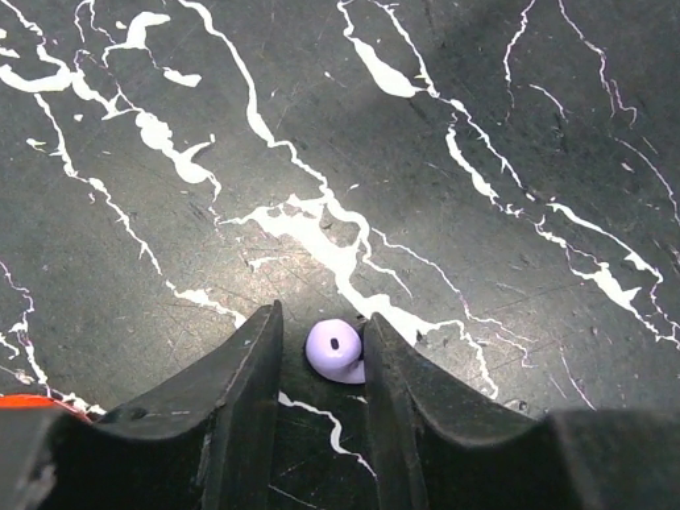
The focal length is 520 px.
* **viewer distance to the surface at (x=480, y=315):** 15.9 centimetres
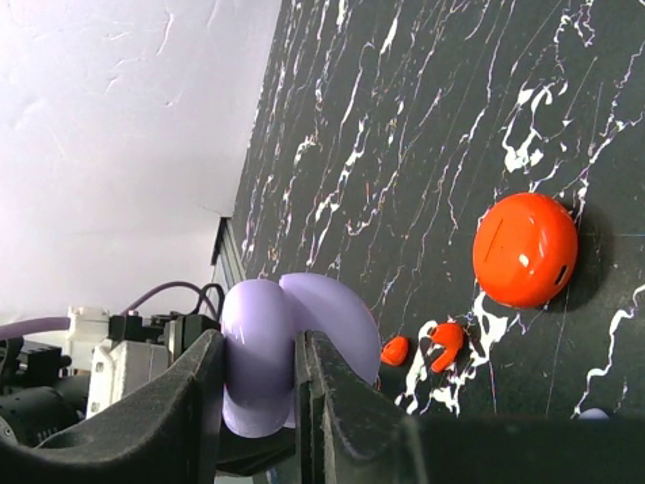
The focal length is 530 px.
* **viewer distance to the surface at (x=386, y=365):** 34.6 centimetres
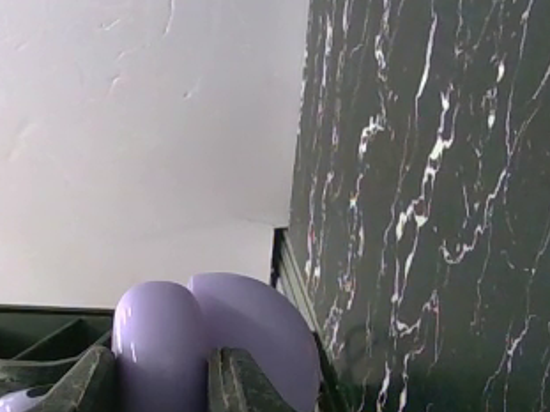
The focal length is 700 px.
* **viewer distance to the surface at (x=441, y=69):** 40.8 centimetres
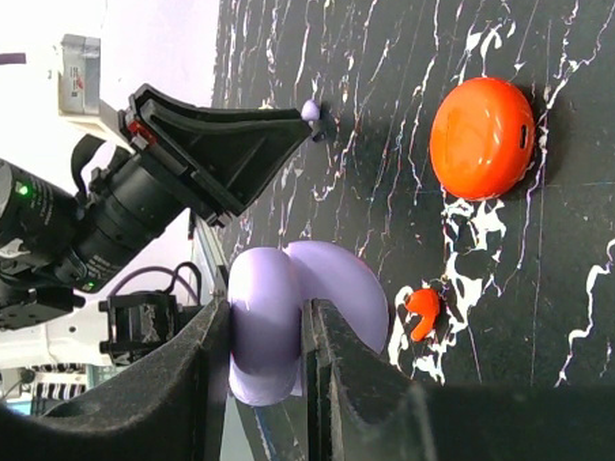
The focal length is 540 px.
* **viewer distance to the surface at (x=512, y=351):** 21.8 centimetres
